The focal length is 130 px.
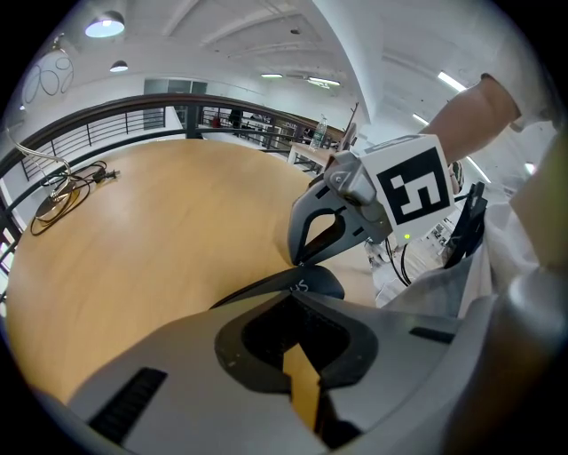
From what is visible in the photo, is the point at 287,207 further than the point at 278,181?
No

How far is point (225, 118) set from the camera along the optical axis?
3189mm

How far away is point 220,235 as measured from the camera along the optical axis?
203mm

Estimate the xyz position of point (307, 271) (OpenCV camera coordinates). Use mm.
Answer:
(23, 52, 150)

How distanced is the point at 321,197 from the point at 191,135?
0.987 m

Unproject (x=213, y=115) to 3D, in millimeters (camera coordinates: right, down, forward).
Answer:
(-2443, -3661, 3331)

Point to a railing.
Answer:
[134,99]

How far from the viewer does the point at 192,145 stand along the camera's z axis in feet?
1.501

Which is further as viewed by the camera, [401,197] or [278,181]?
[278,181]

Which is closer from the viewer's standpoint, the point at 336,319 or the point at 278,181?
the point at 336,319

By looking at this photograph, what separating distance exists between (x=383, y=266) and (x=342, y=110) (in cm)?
528.4

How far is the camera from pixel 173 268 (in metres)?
0.139

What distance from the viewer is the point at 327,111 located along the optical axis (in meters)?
3.959

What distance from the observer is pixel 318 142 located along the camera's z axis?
112.9 centimetres

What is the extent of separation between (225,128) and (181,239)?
3.424 feet

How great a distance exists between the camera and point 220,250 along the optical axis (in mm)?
186

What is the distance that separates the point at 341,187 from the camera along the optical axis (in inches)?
4.78

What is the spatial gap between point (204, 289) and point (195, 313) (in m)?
0.031

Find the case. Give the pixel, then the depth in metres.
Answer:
(321, 283), 0.142 metres
